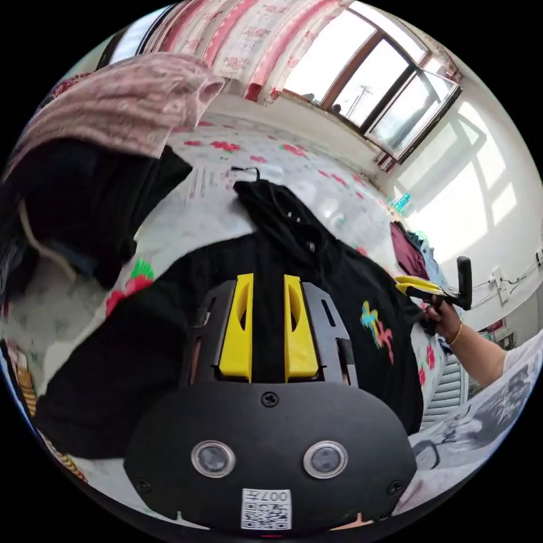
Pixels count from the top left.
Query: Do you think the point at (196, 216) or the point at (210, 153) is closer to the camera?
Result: point at (196, 216)
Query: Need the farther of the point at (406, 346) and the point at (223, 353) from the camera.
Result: point at (406, 346)
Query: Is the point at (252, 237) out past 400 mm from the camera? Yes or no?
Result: No.
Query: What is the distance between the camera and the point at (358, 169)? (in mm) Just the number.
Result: 1463
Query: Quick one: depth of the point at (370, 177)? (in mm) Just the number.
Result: 1515
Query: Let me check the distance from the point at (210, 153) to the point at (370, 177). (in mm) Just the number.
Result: 1923
